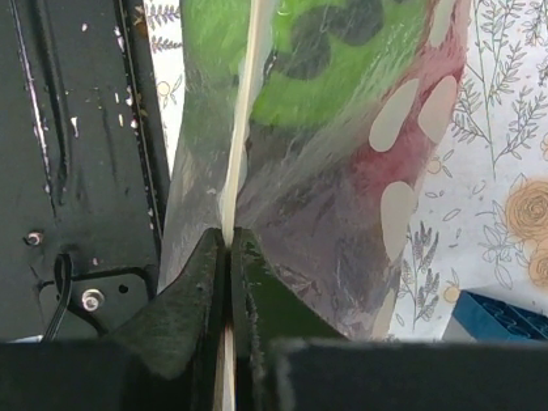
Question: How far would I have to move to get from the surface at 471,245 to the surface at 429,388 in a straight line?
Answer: As the crow flies, the surface at 471,245 to the surface at 429,388 is 37.3cm.

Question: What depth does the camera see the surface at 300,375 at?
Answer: The camera is separated from the surface at 300,375 by 3.4cm.

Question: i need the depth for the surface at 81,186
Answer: Relative to the camera, the surface at 81,186 sits at a depth of 34.7cm.

